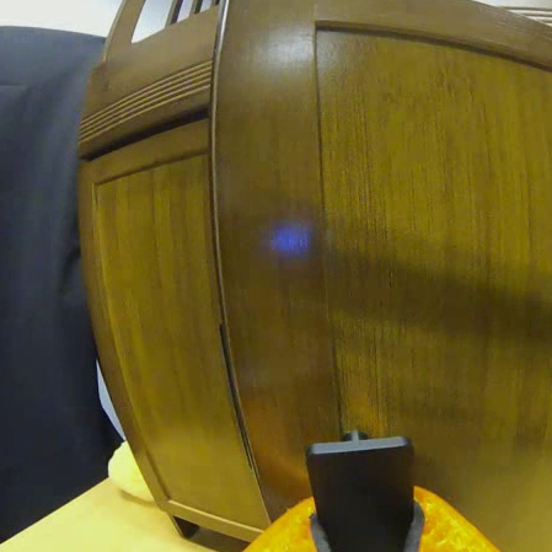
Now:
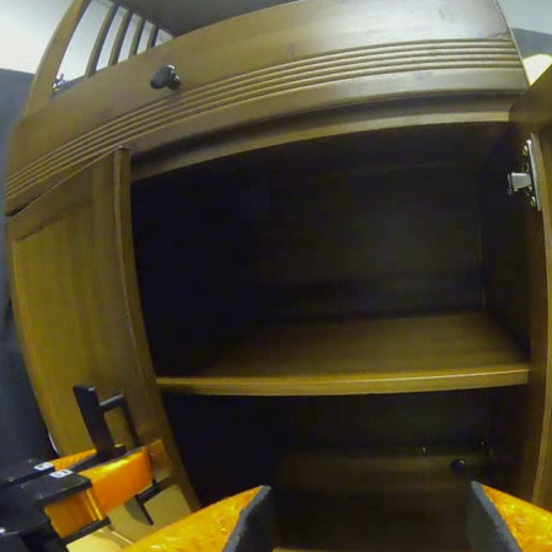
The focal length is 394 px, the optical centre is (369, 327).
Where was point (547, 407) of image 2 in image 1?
hidden
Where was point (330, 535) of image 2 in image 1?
hidden
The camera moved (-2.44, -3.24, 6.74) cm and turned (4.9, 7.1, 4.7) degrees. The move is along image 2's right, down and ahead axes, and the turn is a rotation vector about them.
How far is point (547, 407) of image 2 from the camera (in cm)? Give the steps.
Same point in image 1: hidden, so can't triangulate
Depth ~ 25.5 cm
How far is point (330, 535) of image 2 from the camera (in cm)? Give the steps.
Same point in image 1: hidden, so can't triangulate
Depth ~ 47.7 cm
